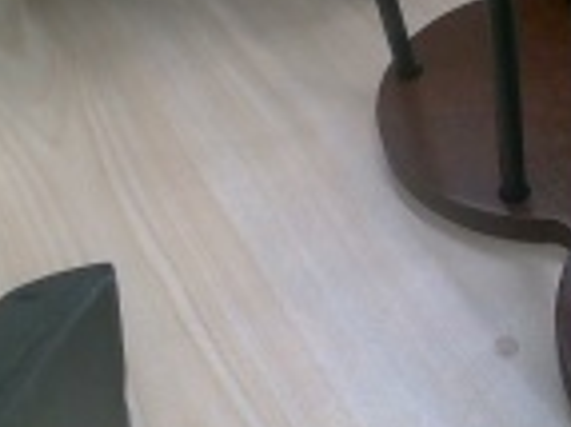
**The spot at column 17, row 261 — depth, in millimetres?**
Approximately 286 millimetres.

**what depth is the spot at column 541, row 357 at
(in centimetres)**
About 21.0 centimetres from the camera.

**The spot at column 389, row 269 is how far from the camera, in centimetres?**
Its depth is about 24.2 centimetres.

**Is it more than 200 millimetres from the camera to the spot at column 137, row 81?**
Yes

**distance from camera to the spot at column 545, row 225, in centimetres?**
About 22.7 centimetres from the camera.

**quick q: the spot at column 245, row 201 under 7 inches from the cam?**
No

